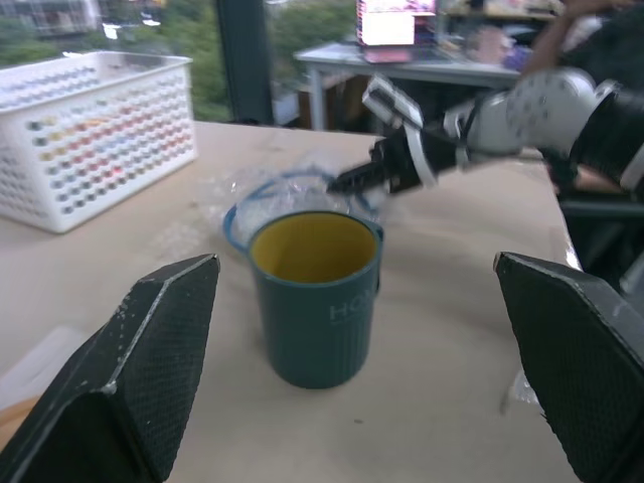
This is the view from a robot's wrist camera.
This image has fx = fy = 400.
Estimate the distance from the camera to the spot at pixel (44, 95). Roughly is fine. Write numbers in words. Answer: fifty-one centimetres
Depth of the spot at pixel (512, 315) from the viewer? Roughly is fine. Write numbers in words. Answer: nine centimetres
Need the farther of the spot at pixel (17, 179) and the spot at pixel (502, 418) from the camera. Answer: the spot at pixel (17, 179)
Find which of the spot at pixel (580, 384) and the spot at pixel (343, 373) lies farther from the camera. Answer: the spot at pixel (343, 373)
